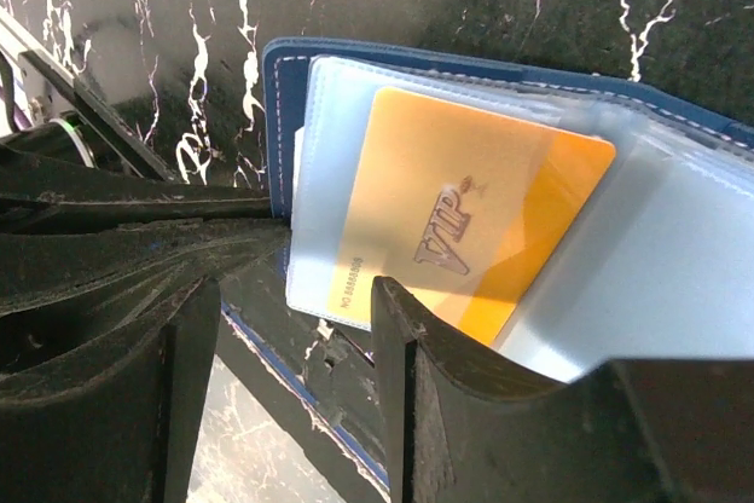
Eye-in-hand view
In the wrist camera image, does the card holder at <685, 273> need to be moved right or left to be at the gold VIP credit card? left
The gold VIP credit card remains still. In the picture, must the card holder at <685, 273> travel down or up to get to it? up
